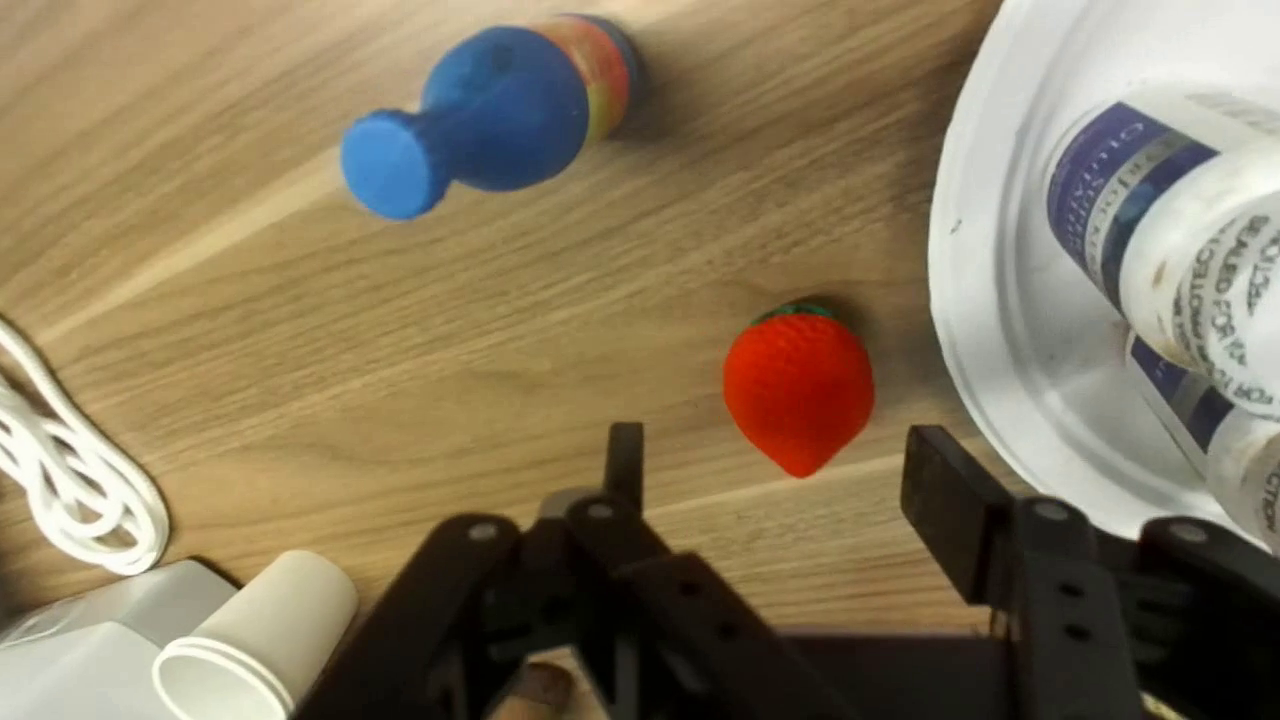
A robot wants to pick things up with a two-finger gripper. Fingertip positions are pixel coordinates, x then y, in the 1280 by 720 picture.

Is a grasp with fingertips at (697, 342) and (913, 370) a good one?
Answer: Yes

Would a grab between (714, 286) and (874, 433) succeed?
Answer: Yes

